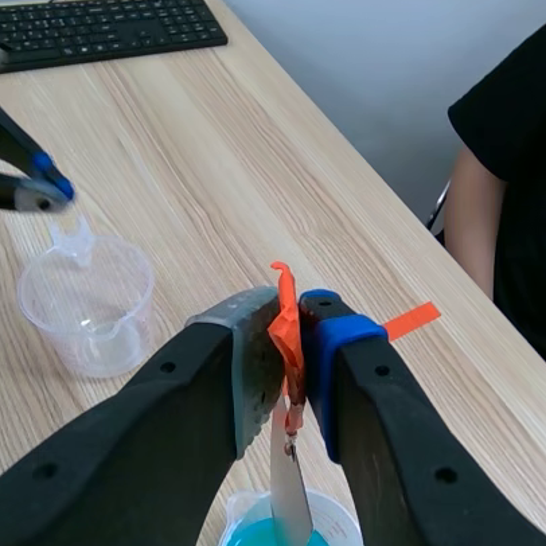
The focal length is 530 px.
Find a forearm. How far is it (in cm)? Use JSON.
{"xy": [472, 215], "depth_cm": 74.2}
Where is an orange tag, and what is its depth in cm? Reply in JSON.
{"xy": [397, 326], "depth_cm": 52.4}
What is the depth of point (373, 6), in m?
0.812
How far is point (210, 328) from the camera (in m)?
0.101
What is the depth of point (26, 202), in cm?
29.3
